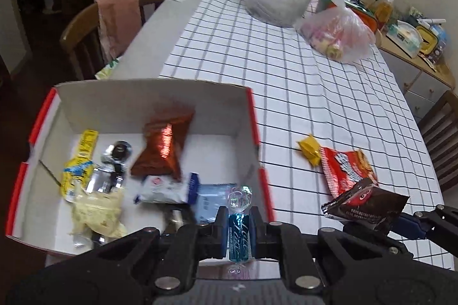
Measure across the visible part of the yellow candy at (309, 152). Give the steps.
Real size ≈ 3.4 cm
Opposite edges: (303, 156), (320, 146)
Size in the image = √((320 - 303)² + (156 - 146)²) = 20 px
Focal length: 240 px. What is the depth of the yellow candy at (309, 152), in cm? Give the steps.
Distance = focal length · real size / size in the image = 240 · 3.4 / 20 = 40.8 cm
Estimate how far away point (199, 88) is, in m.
0.301
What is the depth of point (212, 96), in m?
0.316
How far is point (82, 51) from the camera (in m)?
0.563
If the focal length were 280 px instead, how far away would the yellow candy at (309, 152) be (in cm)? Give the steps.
Distance = focal length · real size / size in the image = 280 · 3.4 / 20 = 47.6 cm
